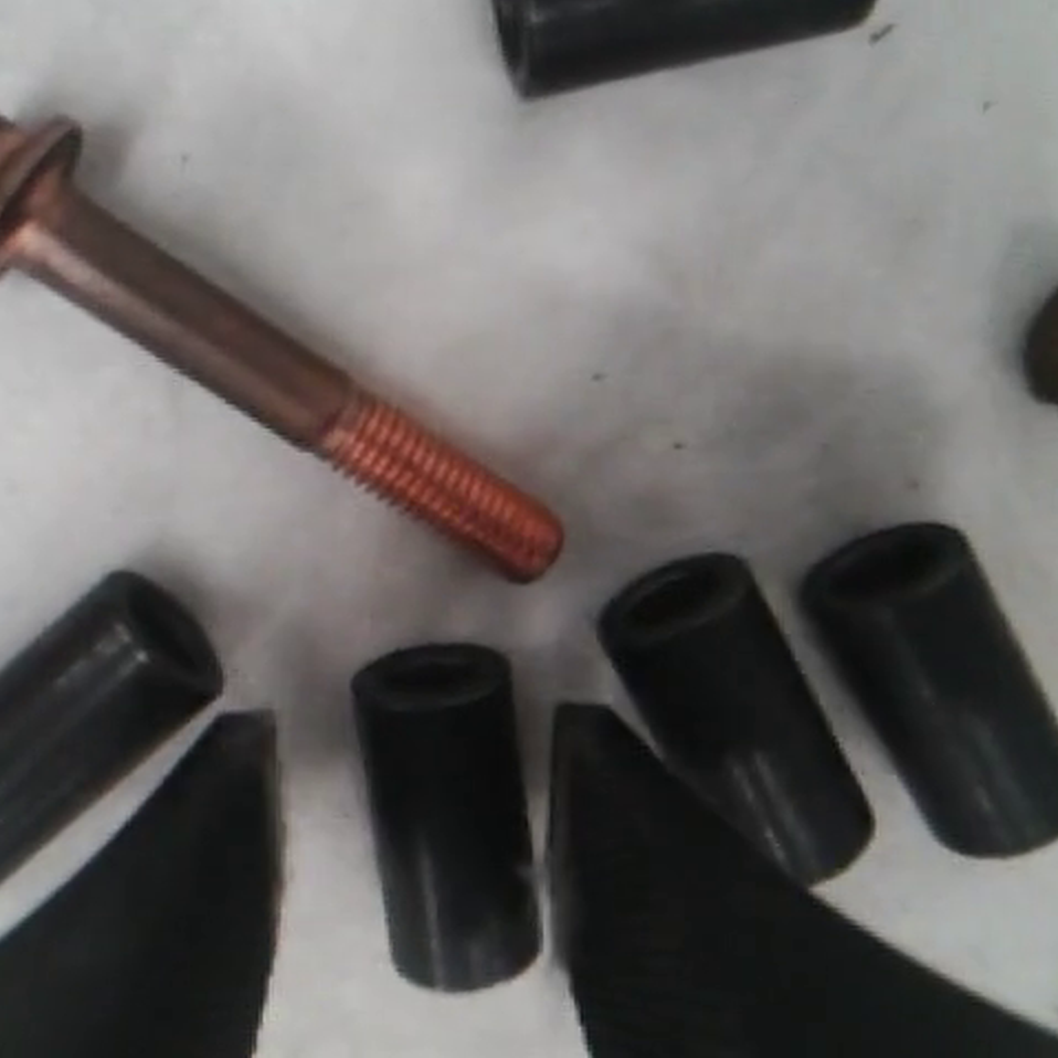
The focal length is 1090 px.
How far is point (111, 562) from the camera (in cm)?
12.2
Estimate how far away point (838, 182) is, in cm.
11.8
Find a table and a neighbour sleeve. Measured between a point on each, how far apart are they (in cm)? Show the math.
Table: at (756, 330), depth ≈ 12.1 cm
Neighbour sleeve: at (734, 714), depth ≈ 11.5 cm
Gap across the image ≈ 4.1 cm
Depth gap = 12.1 − 11.5 = 0.6 cm
Total distance = √(gap across the image² + depth gap²) = √(4.1² + 0.6²) = 4.1 cm
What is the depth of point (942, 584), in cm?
11.4
